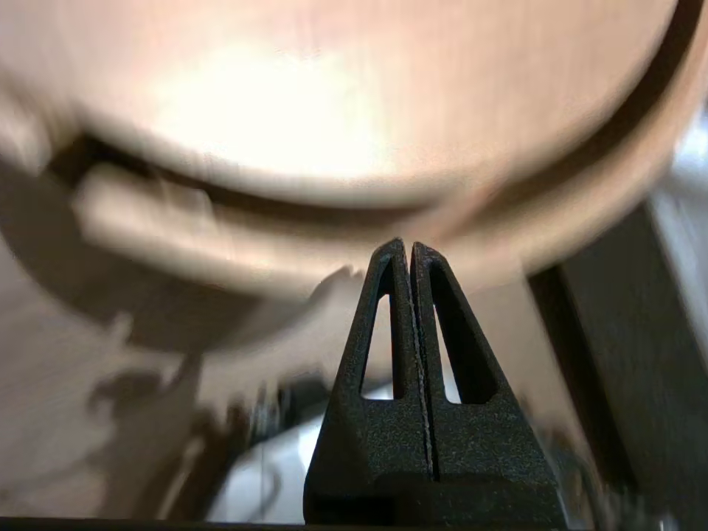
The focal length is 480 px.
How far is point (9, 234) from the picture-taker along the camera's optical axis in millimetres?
661

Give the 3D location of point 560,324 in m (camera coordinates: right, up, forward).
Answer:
(0.392, -0.112, 0.893)

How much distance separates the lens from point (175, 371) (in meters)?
0.712

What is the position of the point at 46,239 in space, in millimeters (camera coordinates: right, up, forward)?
(-432, 37, 676)

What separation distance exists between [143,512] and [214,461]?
0.115 m

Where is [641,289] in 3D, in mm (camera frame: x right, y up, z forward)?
(374, -31, 606)

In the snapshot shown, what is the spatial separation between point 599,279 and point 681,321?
5.00 inches

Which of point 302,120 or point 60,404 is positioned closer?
point 302,120

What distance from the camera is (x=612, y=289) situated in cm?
65.7

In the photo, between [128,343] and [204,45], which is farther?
[128,343]

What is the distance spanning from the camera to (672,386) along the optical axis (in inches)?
24.33

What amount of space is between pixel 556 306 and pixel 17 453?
88.9cm

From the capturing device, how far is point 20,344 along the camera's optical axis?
65.5 centimetres

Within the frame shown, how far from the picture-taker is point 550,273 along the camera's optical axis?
0.886 meters

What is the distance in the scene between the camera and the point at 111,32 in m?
0.160

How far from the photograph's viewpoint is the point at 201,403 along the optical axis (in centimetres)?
71.9

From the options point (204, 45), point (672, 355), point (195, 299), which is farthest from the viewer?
point (195, 299)

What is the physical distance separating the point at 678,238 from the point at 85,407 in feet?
2.604

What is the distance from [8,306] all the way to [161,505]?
350 mm

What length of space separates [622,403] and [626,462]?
7.95 inches

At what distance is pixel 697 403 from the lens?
23.29 inches

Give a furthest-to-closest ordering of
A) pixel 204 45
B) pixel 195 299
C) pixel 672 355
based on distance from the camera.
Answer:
pixel 195 299, pixel 672 355, pixel 204 45
